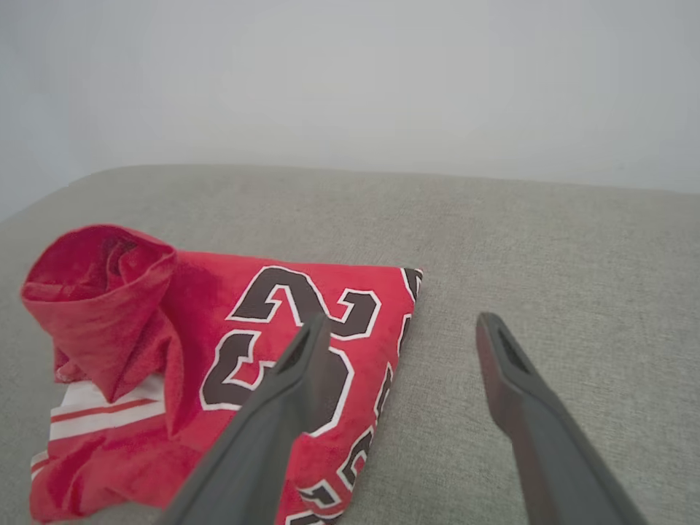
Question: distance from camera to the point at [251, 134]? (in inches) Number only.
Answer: 27.1

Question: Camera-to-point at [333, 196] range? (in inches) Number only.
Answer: 15.1

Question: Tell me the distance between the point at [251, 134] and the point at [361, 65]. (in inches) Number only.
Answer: 10.3

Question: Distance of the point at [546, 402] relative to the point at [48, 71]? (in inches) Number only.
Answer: 41.4

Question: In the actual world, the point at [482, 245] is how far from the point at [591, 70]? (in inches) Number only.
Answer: 13.1

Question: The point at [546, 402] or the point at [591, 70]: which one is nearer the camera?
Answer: point at [546, 402]

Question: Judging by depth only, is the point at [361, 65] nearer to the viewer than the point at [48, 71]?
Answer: yes

